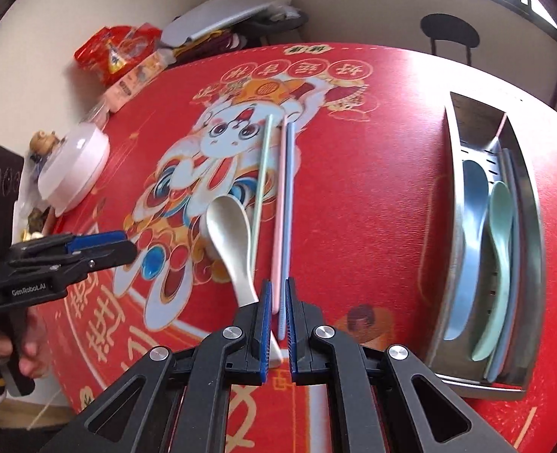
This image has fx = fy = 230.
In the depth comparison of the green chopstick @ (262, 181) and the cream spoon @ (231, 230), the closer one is the cream spoon.
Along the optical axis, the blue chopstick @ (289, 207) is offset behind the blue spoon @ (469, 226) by 72 mm.
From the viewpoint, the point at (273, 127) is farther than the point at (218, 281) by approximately 76 mm.
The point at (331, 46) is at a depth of 361 mm.
